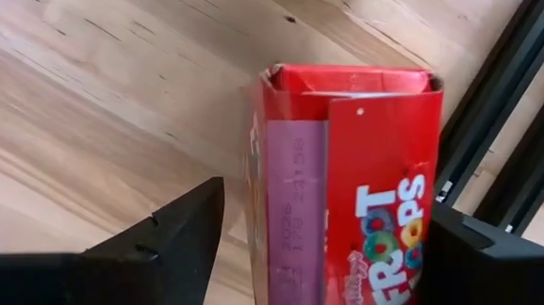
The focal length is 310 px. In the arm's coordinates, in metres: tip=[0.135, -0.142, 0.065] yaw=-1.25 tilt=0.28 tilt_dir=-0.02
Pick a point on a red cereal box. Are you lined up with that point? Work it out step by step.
Red cereal box: at (342, 148)
Going straight down, the gripper lands at: (302, 188)
Gap right in the picture ≈ 0.000 m
Gap up in the picture ≈ 0.021 m
Picture right, in the arm's axes = (cos(yaw), sin(yaw)) = (cos(-1.25), sin(-1.25)) = (0.315, -0.949)
Picture up, in the arm's axes = (-sin(yaw), cos(yaw)) = (0.949, 0.315)
Move = gap right · picture right + gap up · picture up = 0.000 · (0.315, -0.949) + 0.021 · (0.949, 0.315) = (0.020, 0.007) m
New position = tip + move = (0.135, -0.142) + (0.020, 0.007) = (0.155, -0.135) m
Distance to move = √(0.020² + 0.007²) = 0.021 m
Lined up (within 0.02 m)? 0.021 ≥ 0.02, so no
